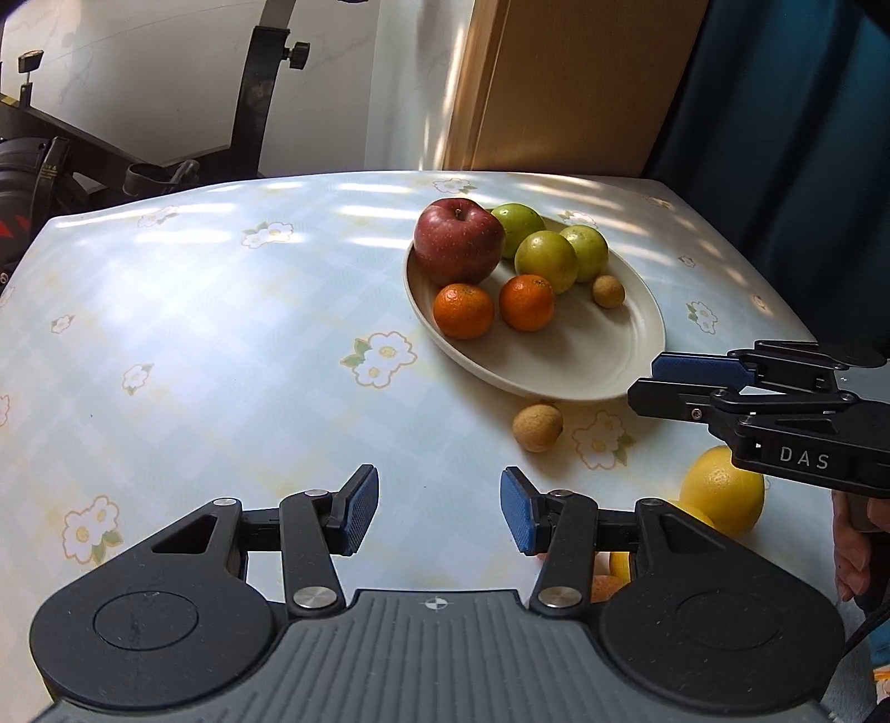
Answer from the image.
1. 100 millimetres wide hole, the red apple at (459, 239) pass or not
Yes.
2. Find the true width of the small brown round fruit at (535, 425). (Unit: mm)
28 millimetres.
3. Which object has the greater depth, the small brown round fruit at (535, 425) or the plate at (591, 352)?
The plate.
